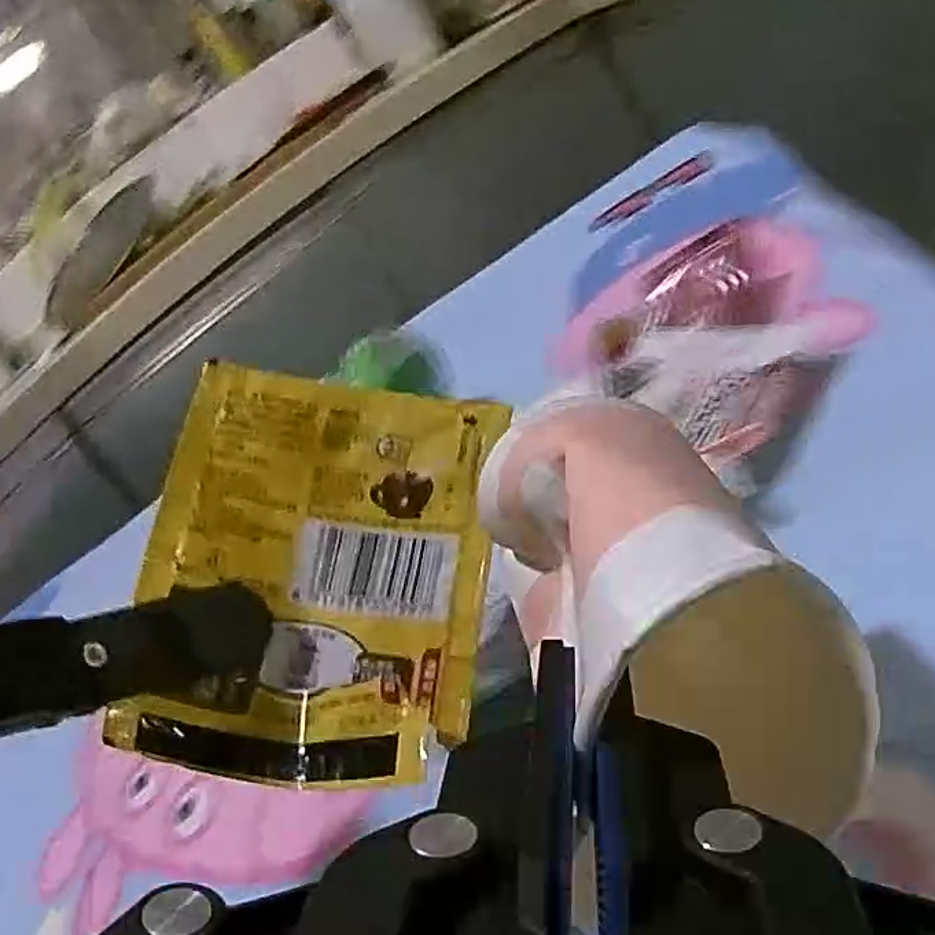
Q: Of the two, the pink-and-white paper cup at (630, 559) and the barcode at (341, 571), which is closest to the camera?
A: pink-and-white paper cup
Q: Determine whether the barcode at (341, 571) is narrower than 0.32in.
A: no
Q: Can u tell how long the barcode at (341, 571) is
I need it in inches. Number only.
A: 1.4
